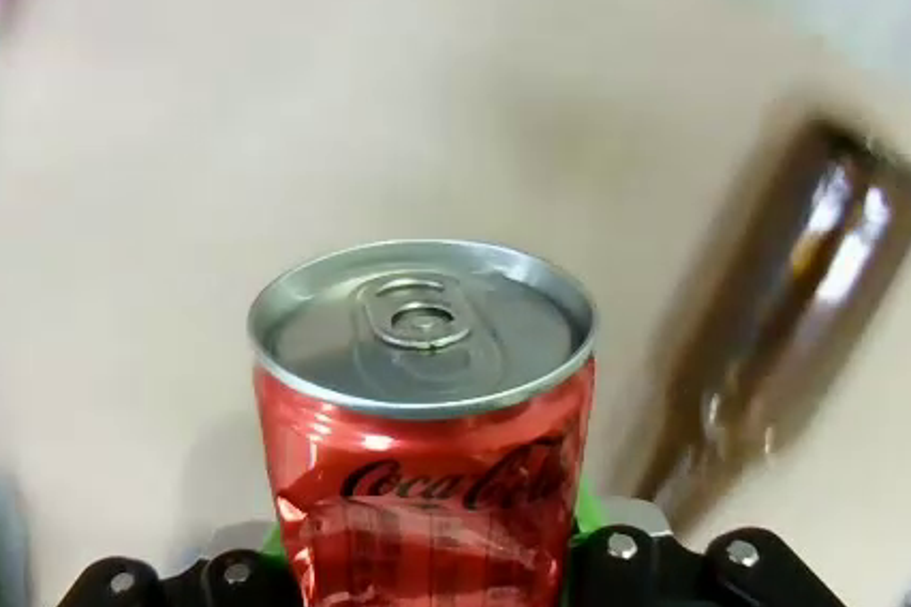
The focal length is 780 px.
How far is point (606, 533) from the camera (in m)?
0.11
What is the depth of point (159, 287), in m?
0.27
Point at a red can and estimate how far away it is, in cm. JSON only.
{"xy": [424, 368], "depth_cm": 10.3}
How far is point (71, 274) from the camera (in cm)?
26.7
